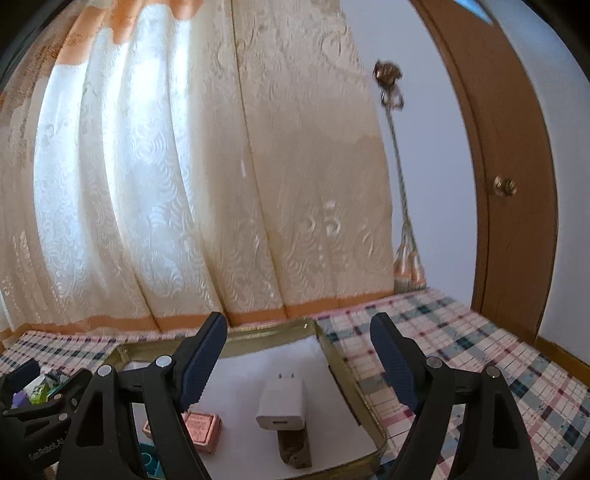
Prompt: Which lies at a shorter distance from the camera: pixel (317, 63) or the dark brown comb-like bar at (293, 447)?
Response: the dark brown comb-like bar at (293, 447)

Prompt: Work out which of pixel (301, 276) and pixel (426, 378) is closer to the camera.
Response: pixel (426, 378)

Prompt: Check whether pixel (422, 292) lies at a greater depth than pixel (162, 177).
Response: yes

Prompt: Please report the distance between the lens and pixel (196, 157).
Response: 30.4 cm

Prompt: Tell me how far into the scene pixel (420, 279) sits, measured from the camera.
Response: 42.1 cm

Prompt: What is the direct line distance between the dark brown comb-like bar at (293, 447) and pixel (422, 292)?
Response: 36.2 cm

